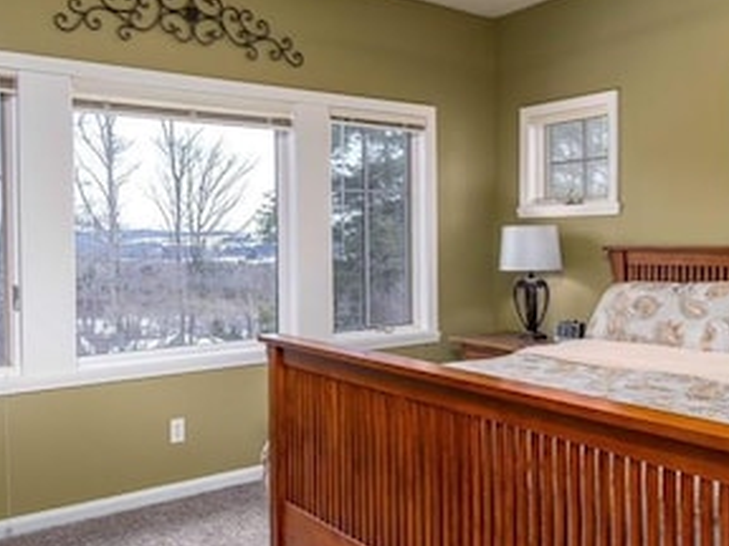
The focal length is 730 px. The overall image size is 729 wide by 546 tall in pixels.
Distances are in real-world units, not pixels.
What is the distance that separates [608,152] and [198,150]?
2306 mm

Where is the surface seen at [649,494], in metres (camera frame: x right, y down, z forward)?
(0.61, 0.47, 1.60)

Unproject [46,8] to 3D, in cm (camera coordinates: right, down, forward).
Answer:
(-141, -118, 318)

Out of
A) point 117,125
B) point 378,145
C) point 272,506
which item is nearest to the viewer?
point 272,506

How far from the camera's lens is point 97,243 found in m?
3.46

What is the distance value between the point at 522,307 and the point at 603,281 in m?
0.54

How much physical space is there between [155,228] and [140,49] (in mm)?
873

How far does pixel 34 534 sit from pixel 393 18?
11.0ft

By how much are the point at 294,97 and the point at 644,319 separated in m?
2.10

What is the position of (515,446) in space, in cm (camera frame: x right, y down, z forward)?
(39, 44, 191)

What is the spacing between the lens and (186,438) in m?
3.65

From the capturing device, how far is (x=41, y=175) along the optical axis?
10.5ft

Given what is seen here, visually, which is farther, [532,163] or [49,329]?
[532,163]

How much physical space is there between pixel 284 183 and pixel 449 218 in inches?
46.6

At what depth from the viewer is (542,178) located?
4.65 metres

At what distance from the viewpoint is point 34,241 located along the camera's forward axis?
10.5ft

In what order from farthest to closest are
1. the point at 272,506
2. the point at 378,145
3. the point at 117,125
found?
1. the point at 378,145
2. the point at 117,125
3. the point at 272,506

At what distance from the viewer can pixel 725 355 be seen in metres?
3.01

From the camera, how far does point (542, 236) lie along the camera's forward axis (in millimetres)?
4214

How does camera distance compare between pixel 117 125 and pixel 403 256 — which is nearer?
pixel 117 125

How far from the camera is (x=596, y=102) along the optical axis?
424 cm

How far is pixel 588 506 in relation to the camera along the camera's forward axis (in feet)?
5.67
